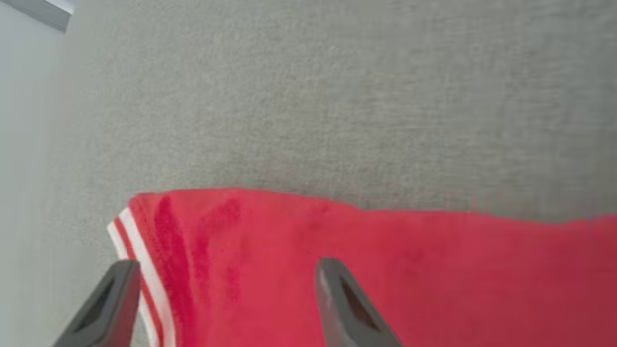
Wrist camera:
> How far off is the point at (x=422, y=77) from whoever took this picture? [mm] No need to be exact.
approximately 177 millimeters
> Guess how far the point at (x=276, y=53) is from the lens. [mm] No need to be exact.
approximately 228 millimeters
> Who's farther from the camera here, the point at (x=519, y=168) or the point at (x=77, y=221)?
the point at (x=77, y=221)
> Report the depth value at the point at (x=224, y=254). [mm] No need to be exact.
approximately 189 millimeters
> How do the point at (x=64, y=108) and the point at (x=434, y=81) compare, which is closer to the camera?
the point at (x=434, y=81)
